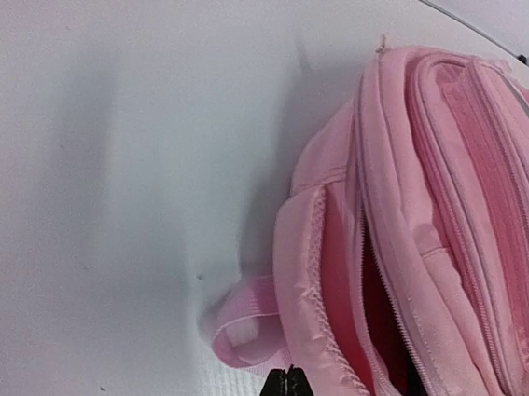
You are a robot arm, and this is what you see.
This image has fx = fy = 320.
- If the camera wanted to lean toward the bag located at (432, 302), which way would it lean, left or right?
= right
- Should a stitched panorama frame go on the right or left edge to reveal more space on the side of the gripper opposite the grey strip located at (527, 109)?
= left
